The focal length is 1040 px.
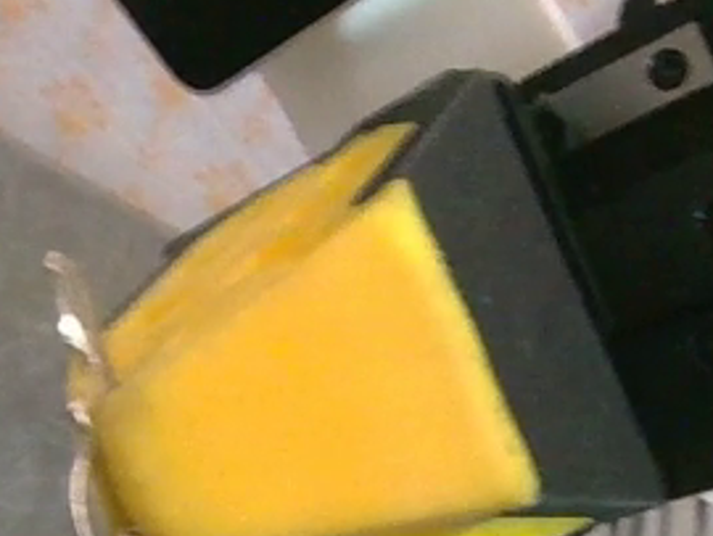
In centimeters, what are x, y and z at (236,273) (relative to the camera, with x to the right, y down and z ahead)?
(-1.3, 0.1, 11.1)

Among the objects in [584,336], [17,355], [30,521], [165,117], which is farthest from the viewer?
[165,117]

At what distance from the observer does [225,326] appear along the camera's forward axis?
0.309ft

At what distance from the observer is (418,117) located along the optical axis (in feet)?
0.404

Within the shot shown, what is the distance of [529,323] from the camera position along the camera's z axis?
113 mm

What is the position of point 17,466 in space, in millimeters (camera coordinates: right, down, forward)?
(-176, 103, 538)

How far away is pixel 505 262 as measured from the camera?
11.4cm

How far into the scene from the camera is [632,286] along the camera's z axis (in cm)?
14.5

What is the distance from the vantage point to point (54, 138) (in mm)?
842

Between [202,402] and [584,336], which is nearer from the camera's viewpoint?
[202,402]

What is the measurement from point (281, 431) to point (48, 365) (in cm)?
54.9

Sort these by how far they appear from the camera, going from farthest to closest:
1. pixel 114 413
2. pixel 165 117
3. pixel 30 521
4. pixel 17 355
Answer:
pixel 165 117 > pixel 17 355 > pixel 30 521 > pixel 114 413

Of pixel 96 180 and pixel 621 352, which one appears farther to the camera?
pixel 96 180

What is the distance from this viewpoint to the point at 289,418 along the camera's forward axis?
0.306 feet

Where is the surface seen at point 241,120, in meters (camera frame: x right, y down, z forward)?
(-0.086, -0.109, 0.786)

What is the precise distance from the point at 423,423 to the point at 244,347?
0.71 inches

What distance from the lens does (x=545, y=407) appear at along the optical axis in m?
0.108

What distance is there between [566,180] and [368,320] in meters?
0.067

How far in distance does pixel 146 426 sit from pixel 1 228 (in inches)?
25.89

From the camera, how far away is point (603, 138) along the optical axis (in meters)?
0.153

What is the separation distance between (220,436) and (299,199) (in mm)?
43

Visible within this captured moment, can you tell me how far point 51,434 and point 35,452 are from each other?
0.018m

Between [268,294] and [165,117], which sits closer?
[268,294]
